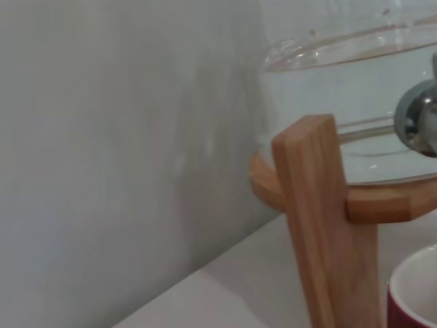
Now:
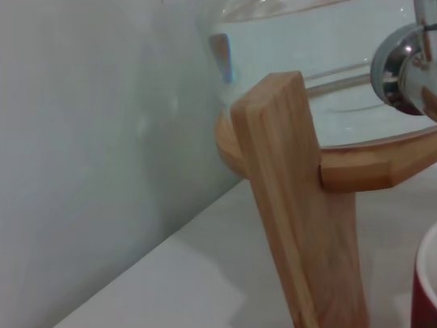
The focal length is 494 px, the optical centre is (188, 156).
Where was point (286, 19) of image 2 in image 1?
[321, 71]
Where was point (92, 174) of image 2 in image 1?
[131, 204]
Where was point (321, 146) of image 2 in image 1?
[348, 182]
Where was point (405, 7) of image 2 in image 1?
[425, 67]
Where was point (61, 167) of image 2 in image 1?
[104, 195]
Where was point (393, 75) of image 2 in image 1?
[413, 122]
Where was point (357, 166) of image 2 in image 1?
[380, 201]
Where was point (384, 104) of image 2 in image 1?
[404, 149]
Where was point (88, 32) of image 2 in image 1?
[139, 76]
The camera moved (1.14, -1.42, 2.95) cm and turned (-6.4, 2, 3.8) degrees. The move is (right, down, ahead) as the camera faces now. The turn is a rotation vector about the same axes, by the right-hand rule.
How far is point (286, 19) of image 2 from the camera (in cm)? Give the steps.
In image 1: (321, 71)
Lens distortion: small
With the camera's turn undone = (321, 71) rotated by (6.4, -2, -3.8) degrees = (298, 6)
Disparity in y = 6 − 19 = -13 px
Pixels from centre = 6 − 156 = -150 px
Depth = (focal length × move down − pixels from centre × move ahead) ÷ disparity = (494 × (-1.42) − (-150) × 2.95) ÷ (-13) = (-701.48 − (-442.5)) ÷ (-13) = -258.98 ÷ (-13) = 19.9 cm
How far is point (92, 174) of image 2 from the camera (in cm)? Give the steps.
In image 1: (131, 204)
Lens distortion: small
With the camera's turn undone = (131, 204) rotated by (6.4, -2, -3.8) degrees = (115, 153)
Disparity in x = 115 − 92 = 23 px
Pixels from centre = 115 − 188 = -73 px
Depth = (focal length × move right − pixels from centre × move ahead) ÷ disparity = (494 × 1.14 − (-73) × 2.95) ÷ 23 = (563.16 − (-215.35)) ÷ 23 = 778.51 ÷ 23 = 33.8 cm
